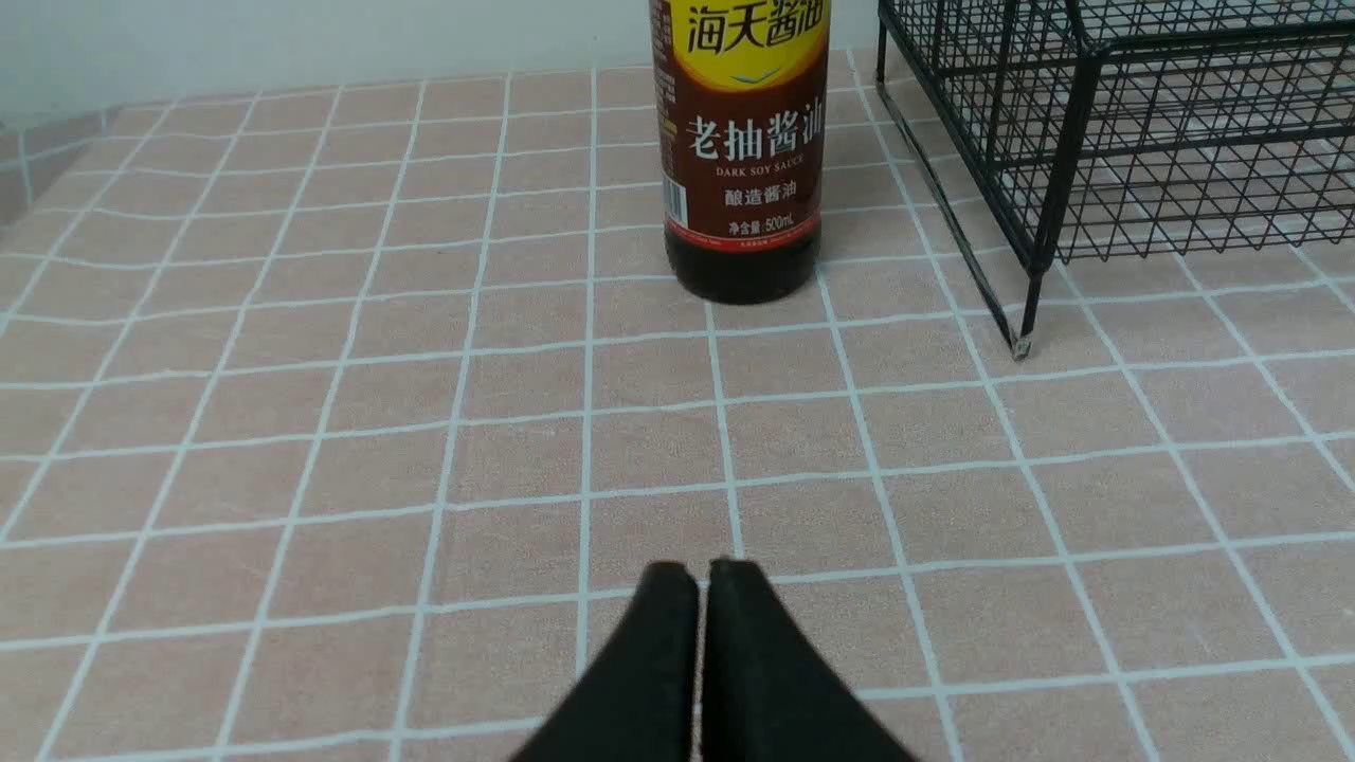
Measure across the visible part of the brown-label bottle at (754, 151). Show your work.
Real span ≈ 6.3 cm
Opposite edges: (660, 151), (823, 151)
Span in the image = 823 − 660 = 163 px
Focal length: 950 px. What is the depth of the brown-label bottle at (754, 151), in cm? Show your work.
Depth = focal length × real span / span in the image = 950 × 6.3 / 163 = 36.7 cm
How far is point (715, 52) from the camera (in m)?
0.32
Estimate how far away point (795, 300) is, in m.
0.41
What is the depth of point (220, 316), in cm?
41.2
